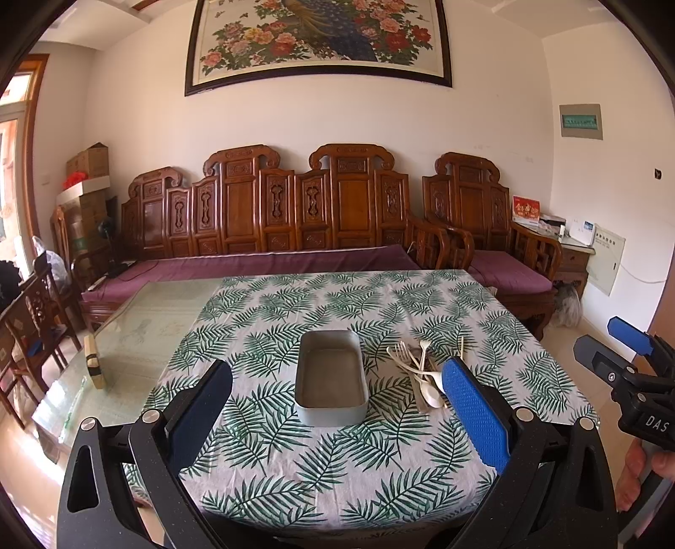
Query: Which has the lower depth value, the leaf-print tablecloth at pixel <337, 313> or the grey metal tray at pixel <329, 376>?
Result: grey metal tray
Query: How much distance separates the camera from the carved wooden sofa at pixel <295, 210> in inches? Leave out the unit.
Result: 59.8
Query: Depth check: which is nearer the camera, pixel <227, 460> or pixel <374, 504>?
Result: pixel <374, 504>
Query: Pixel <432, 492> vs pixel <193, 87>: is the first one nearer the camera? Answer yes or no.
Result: Yes.
